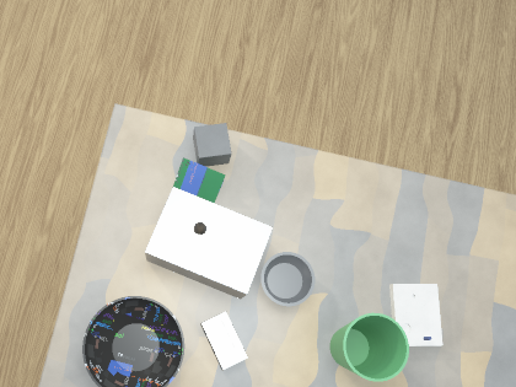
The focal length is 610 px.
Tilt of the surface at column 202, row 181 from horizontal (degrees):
44°
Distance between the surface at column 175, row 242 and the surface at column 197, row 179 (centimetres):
11 cm
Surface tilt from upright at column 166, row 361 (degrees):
39°
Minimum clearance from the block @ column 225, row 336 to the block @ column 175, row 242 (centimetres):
2 cm
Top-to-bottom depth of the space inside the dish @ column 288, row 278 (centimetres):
2 cm
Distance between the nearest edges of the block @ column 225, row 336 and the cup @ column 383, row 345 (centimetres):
11 cm
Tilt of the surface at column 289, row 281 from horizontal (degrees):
0°
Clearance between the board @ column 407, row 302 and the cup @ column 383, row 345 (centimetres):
3 cm
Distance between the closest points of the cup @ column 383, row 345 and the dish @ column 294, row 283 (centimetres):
6 cm
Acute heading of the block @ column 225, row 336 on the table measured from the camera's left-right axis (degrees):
63°
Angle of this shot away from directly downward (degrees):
17°
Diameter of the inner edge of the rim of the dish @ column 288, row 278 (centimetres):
6 cm
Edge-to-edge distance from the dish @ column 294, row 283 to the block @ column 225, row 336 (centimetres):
5 cm
